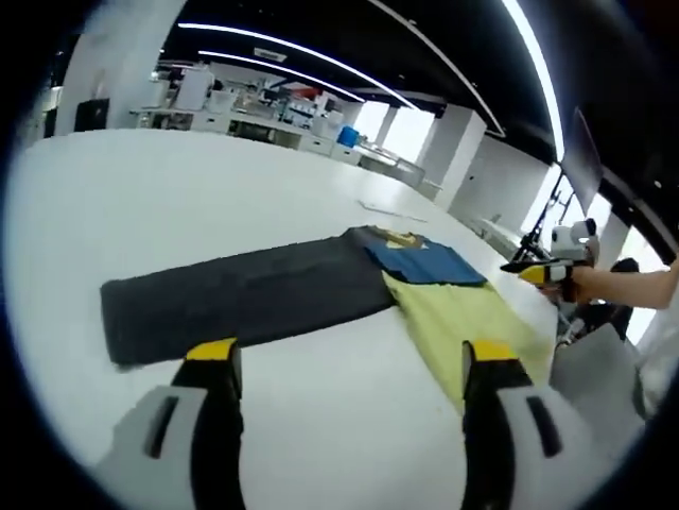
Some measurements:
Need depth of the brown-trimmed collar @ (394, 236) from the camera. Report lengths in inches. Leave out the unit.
18.0
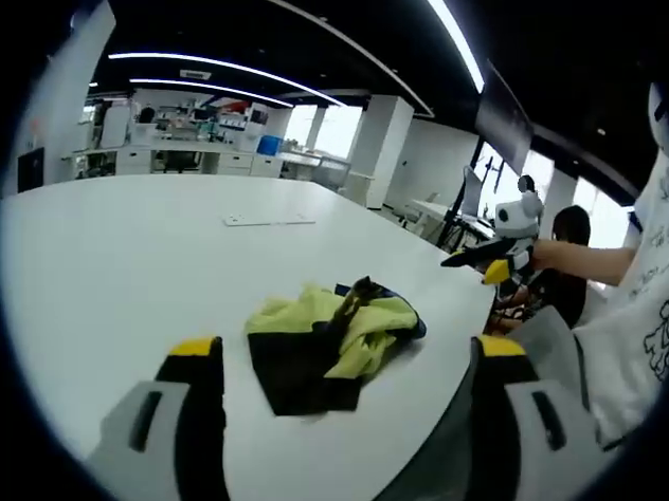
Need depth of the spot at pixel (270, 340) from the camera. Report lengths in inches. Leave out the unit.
9.3
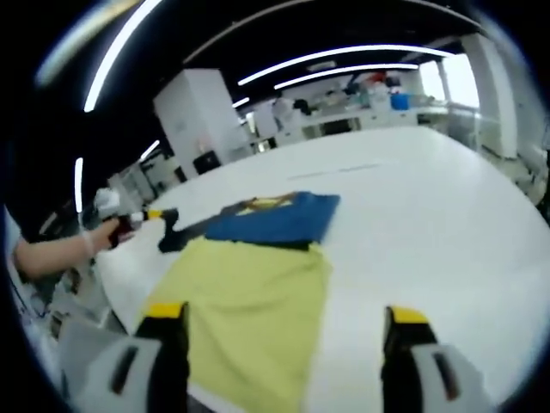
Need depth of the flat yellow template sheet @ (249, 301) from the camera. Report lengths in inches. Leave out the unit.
8.8
